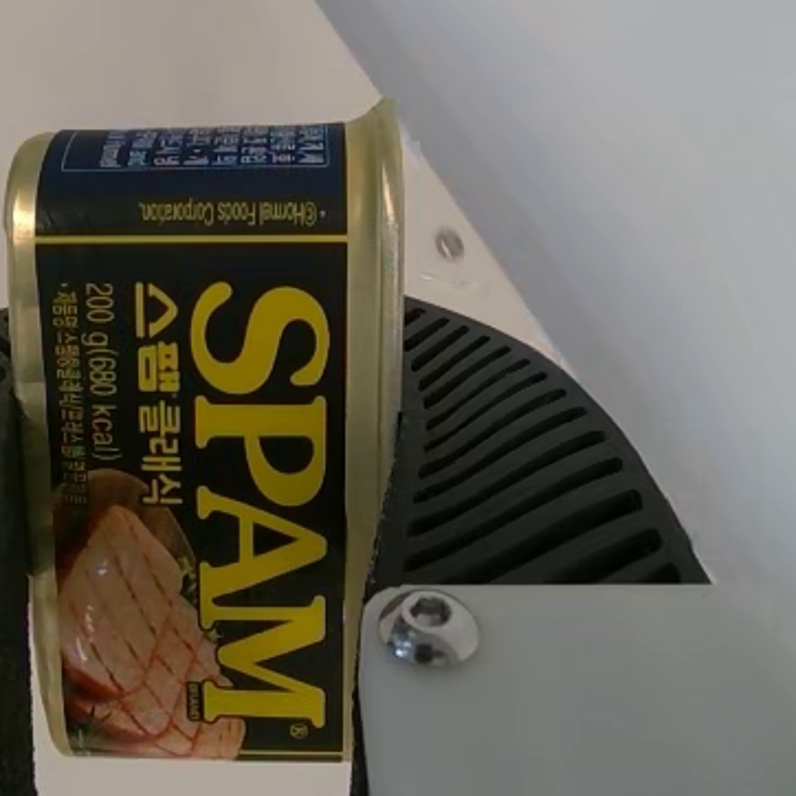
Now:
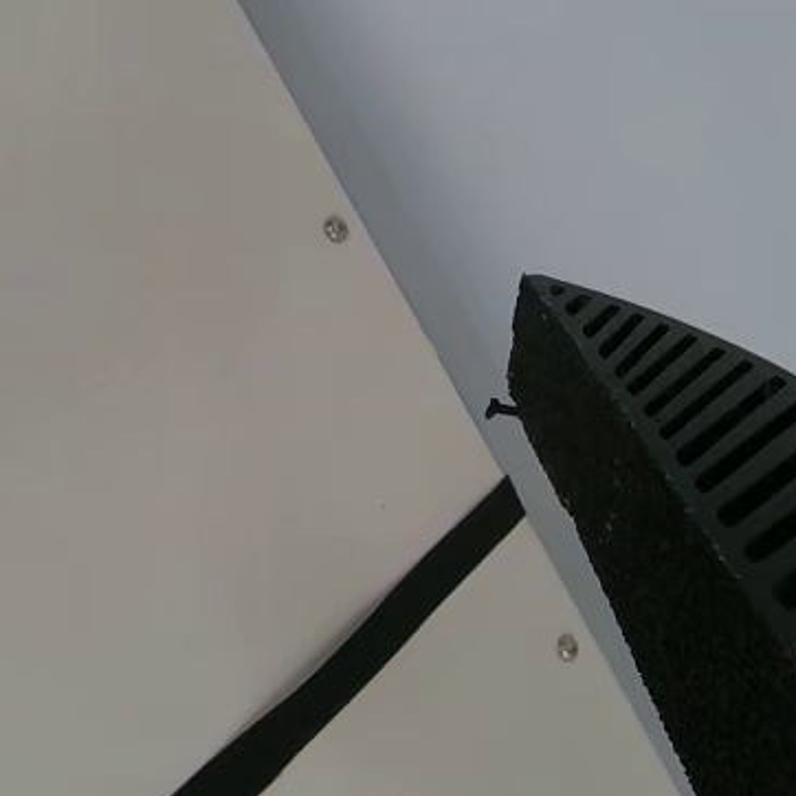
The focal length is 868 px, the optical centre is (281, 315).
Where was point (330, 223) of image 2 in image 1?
[441, 237]
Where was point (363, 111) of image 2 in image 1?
[461, 107]
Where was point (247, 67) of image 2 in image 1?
[330, 72]
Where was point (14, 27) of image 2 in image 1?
[73, 55]
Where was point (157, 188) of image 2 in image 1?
hidden
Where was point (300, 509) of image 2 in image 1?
hidden
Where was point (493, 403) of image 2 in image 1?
hidden
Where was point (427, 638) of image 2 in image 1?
hidden
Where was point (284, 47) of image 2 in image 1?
[364, 45]
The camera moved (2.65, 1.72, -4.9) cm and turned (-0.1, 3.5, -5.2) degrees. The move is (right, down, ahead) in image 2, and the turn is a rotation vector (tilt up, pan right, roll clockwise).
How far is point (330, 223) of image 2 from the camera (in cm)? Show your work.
In image 1: (441, 237)
Lens distortion: small
With the camera's turn undone = (441, 237) rotated by (0.1, -3.5, 5.2) degrees = (393, 249)
Parallax in x = 393 − 330 = 63 px
Pixels from centre = 393 − 281 = 112 px
Depth = (focal length × move right − pixels from centre × move ahead) / parallax = (868 × 2.65 − 112 × (-4.9)) / 63 = (2300.2 − (-548.8)) / 63 = 2849 / 63 = 45.2 cm
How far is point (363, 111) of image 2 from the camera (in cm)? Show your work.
In image 1: (461, 107)
Lens distortion: small
With the camera's turn undone = (461, 107) rotated by (0.1, -3.5, 5.2) degrees = (424, 122)
Parallax in x = 424 − 363 = 61 px
Pixels from centre = 424 − 281 = 143 px
Depth = (focal length × move right − pixels from centre × move ahead) / parallax = (868 × 2.65 − 143 × (-4.9)) / 61 = (2300.2 − (-700.7)) / 61 = 3000.9 / 61 = 49.2 cm
